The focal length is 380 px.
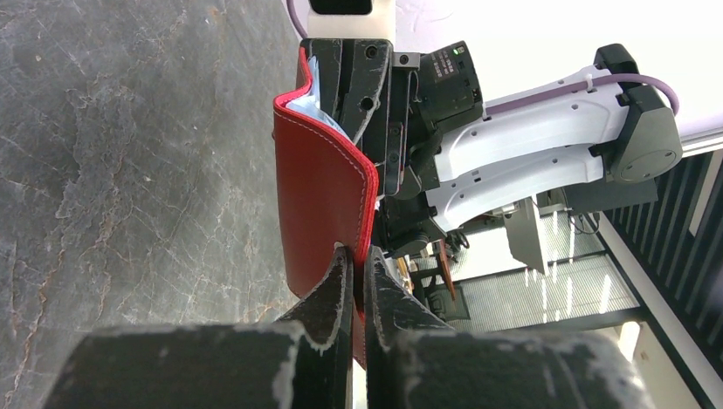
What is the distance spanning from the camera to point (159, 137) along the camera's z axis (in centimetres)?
24.4

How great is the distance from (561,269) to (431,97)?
5071mm

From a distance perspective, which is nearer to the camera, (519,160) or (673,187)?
(519,160)

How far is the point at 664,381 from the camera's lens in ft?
11.753

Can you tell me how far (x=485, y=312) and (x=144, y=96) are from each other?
477.5 cm

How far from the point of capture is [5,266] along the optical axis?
0.145m

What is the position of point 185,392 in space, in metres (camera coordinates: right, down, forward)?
(-0.014, 0.015, 0.030)

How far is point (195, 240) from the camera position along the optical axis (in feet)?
0.826

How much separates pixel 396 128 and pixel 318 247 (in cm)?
12.7

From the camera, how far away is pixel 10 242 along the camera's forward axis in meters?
0.148

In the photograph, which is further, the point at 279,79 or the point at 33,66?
the point at 279,79

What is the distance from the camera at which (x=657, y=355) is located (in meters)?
3.717

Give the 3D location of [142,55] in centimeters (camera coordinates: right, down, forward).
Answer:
(-14.4, -9.8, 24.8)

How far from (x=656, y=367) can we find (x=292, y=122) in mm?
4886

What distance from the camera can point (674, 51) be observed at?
2.154 feet

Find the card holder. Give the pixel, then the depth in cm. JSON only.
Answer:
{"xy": [320, 197], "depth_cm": 14.6}

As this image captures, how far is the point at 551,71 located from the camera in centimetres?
68.3

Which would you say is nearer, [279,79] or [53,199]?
[53,199]
